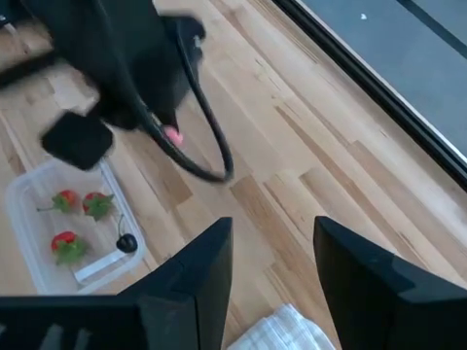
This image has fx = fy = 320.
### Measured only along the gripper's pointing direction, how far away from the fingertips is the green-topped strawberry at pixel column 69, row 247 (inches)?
9.2 inches.

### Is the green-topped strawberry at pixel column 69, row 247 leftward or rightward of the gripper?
Left.

